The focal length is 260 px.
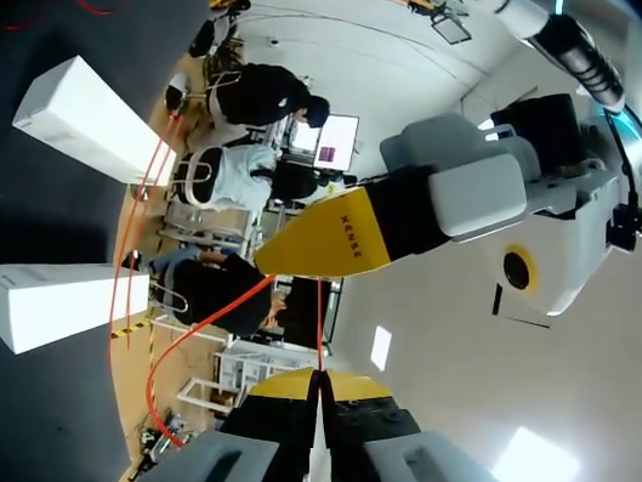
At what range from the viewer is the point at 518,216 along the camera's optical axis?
0.07 meters

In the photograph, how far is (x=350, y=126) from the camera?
2.38 metres

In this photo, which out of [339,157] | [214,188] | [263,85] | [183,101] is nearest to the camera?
[214,188]

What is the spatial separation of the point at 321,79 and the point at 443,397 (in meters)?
3.72

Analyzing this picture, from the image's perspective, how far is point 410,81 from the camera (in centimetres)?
245.2

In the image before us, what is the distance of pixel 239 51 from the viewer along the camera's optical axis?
6.466 ft

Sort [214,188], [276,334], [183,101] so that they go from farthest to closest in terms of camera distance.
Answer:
[276,334], [183,101], [214,188]

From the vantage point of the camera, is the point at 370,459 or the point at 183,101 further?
the point at 183,101

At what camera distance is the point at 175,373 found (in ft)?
7.23

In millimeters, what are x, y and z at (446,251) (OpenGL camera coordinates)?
(1332, -100, -2502)

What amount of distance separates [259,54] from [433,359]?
3.80 meters

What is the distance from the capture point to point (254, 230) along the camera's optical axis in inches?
74.70

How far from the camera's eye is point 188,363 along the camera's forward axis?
2.62 metres

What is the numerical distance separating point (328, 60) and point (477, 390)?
11.426 feet

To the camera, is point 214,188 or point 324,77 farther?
point 324,77

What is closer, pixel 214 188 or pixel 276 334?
pixel 214 188

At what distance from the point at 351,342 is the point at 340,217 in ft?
17.34

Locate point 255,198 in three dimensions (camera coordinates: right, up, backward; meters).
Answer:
(-0.339, 0.223, -1.288)

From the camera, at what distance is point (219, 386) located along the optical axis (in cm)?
274.8

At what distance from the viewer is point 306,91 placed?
1.47 meters

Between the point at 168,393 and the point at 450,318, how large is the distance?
2983mm

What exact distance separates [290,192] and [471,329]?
179.0 cm

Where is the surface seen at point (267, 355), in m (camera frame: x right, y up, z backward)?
(-1.019, -2.150, -4.439)
